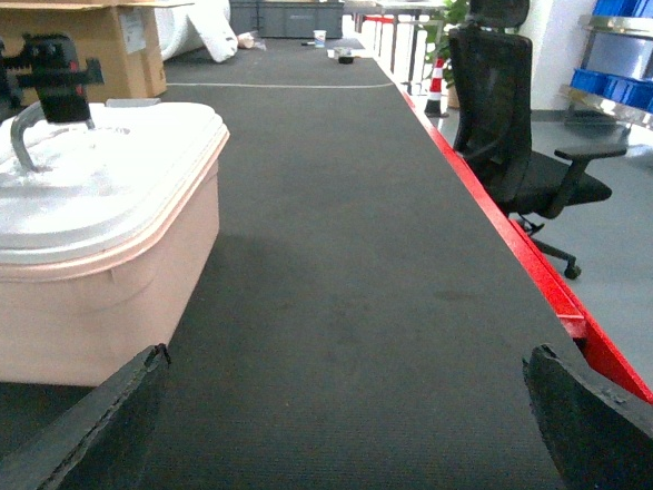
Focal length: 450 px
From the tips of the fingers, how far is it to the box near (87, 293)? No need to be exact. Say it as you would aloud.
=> Twenty-four centimetres.
